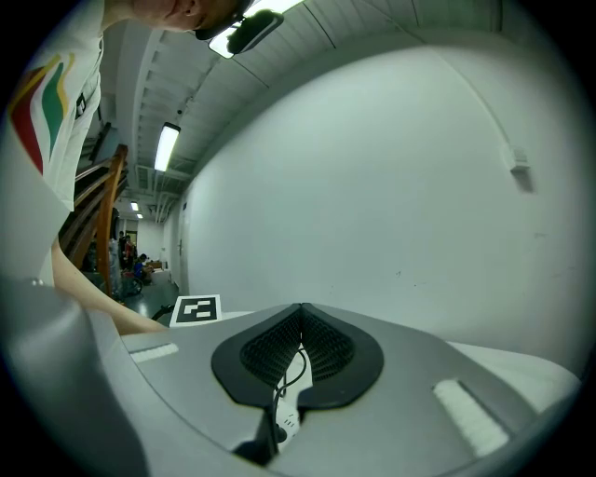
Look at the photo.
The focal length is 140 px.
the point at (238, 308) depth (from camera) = 91.1 cm
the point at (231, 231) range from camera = 100.1 cm
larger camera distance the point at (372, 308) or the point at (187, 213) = The point at (187, 213)
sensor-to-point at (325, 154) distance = 57.2 cm
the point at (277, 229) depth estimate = 71.7 cm
